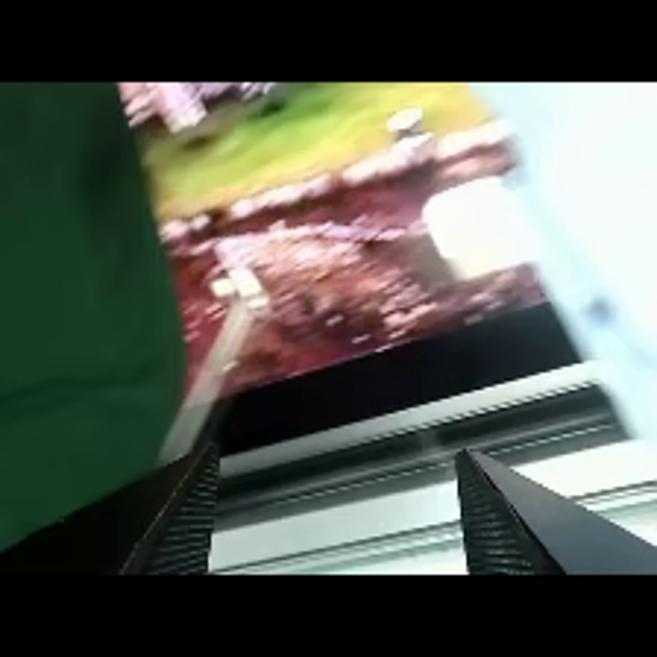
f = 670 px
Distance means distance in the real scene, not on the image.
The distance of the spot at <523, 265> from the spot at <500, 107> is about 7cm.
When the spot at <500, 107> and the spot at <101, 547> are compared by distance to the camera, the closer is the spot at <101, 547>.
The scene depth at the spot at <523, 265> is 31cm.
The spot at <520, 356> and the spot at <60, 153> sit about 24cm from each other.
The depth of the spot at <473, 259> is 31cm.
